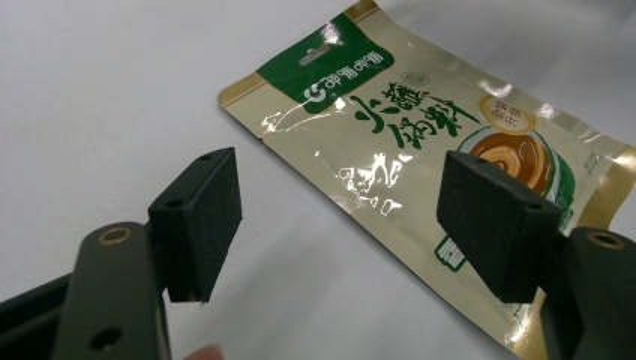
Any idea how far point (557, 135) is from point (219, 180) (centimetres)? My estimate is 16.4 centimetres.
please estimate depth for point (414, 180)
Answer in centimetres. Estimated at 14.4 centimetres.
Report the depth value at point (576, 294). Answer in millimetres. The camera is 57 millimetres from point (576, 294).
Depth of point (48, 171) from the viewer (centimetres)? 14.3 centimetres or so.
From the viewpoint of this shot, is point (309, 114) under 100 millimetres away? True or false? False
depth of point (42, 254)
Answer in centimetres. Somewhere near 12.3 centimetres.
